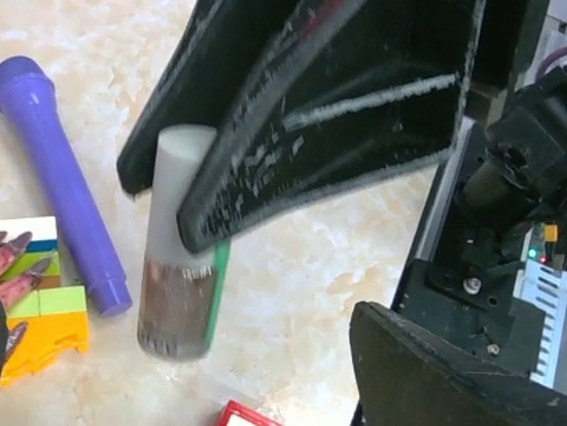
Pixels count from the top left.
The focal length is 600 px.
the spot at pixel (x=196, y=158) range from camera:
5.8 in
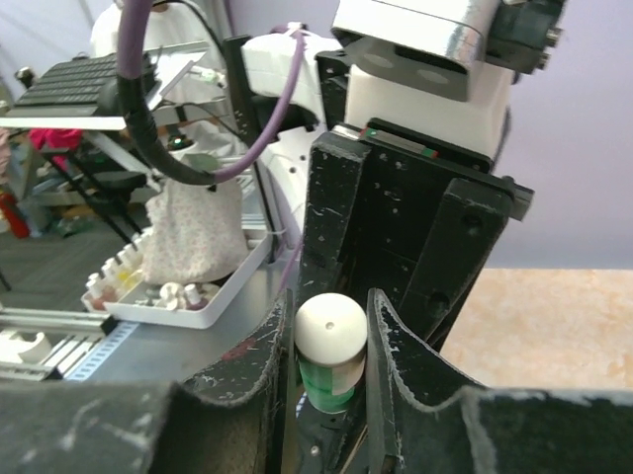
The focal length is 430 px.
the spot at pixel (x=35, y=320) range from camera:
31.7 in
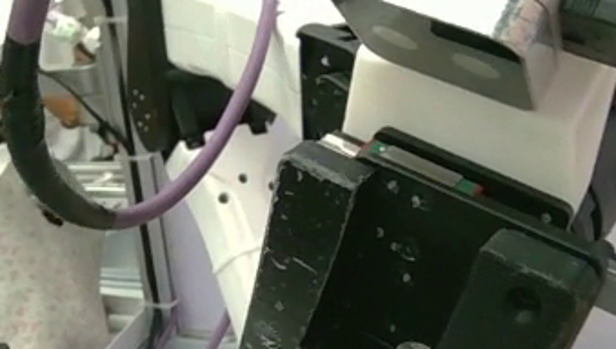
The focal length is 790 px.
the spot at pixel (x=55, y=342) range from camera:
28.6 in
